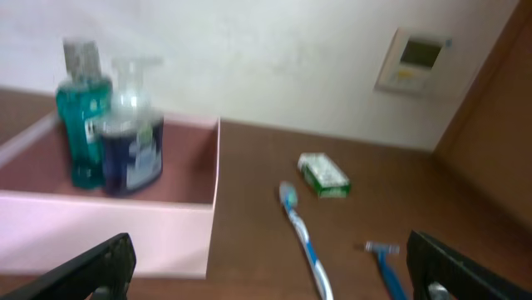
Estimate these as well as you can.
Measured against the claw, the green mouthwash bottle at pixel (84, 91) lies left.
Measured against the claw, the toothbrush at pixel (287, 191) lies right.
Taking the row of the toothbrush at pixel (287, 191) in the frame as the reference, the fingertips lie below it.
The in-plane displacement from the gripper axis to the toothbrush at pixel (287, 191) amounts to 3 centimeters to the right and 15 centimeters down.
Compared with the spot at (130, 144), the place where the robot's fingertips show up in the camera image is lower.
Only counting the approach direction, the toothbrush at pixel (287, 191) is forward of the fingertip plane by 27 centimeters.
